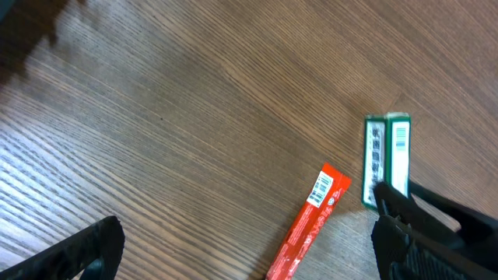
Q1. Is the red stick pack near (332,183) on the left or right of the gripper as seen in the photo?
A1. right

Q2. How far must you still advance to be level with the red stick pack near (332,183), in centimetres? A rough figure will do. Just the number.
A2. 14

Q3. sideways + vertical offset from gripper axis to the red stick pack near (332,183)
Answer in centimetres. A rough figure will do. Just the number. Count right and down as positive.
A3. (8, 8)

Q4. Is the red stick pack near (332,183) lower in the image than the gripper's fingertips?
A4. no

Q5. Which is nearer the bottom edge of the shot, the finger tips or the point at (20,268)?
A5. the point at (20,268)

